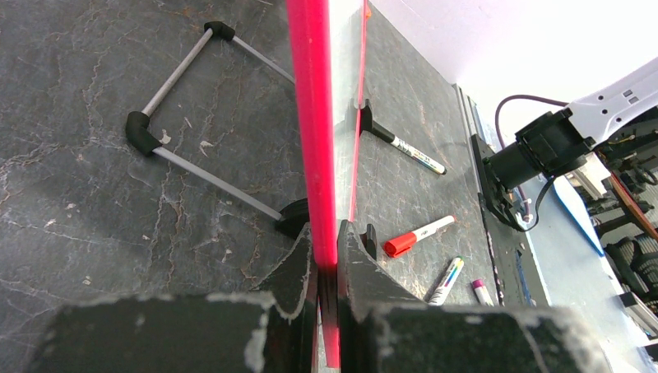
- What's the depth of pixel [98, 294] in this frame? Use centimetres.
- approx. 15 centimetres
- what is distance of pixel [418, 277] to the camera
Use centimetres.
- approx. 30 centimetres
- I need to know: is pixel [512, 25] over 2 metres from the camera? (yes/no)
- no
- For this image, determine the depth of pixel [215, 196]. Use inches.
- approx. 8 inches
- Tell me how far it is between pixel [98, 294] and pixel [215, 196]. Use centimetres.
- approx. 8 centimetres
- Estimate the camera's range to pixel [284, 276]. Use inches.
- approx. 3 inches
